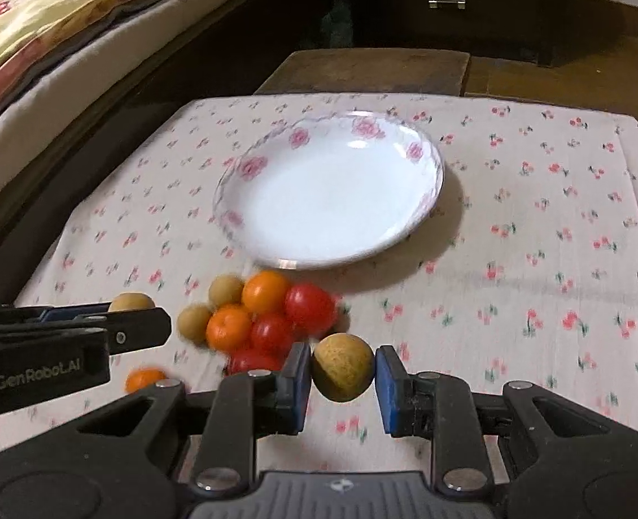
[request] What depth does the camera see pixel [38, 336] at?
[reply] Somewhere near 11.4 centimetres.
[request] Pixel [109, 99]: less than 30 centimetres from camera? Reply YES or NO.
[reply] NO.
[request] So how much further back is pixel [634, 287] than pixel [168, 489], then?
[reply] About 18.3 centimetres further away.
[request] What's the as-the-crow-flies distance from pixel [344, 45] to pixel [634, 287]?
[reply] I get 102.8 centimetres.
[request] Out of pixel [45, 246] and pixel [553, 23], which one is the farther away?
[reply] I think pixel [553, 23].
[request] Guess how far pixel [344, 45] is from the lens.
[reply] It's about 105.1 centimetres away.
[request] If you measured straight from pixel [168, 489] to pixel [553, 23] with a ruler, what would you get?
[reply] They're about 118.9 centimetres apart.
